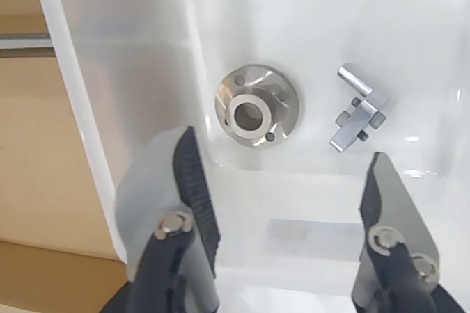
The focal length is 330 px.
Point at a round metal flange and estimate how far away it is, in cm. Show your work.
Location: (255, 103)
Opposite edges: (215, 105), (299, 105)
Apparent size = 299 - 215 = 84 px
True size ≈ 5.3 cm
Distance = focal length × true size / apparent size = 330 × 5.3 / 84 = 20.8 cm
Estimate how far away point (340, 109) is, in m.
0.21
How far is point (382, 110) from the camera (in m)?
0.20
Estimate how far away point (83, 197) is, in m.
0.29
